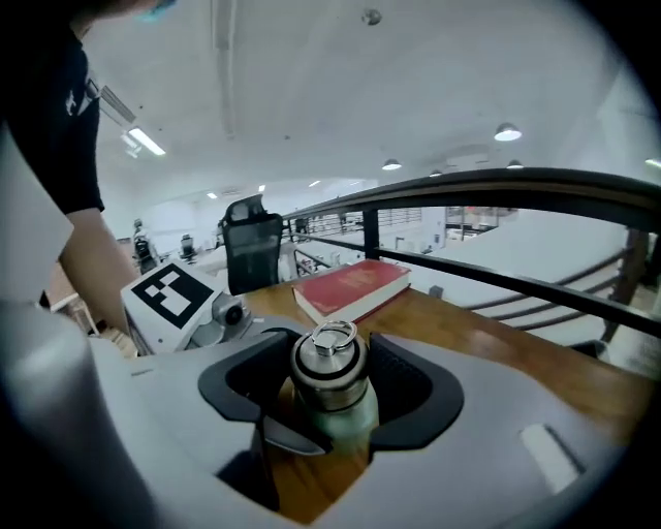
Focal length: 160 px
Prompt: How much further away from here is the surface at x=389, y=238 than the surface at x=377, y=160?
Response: 1.84 meters

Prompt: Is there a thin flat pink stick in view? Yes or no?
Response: no

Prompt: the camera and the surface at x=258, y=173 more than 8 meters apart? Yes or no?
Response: no

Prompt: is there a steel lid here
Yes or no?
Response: yes

